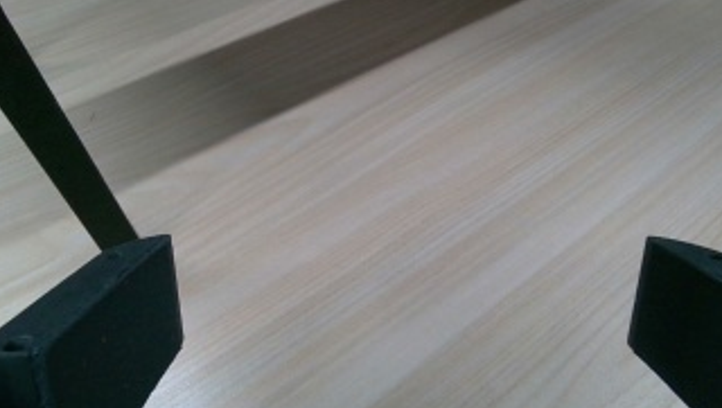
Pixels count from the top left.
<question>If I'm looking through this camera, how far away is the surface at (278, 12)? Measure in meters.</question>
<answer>0.442m from the camera.</answer>
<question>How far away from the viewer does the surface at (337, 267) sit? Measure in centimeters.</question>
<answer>Close to 24.5cm.</answer>
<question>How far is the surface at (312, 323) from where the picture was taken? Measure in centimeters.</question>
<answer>Maybe 22.4cm.</answer>
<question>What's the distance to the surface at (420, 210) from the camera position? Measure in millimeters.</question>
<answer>It's 269mm away.</answer>
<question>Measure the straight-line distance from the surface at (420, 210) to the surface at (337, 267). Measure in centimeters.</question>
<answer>Roughly 5.8cm.</answer>
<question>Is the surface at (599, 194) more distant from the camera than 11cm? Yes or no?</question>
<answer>Yes.</answer>
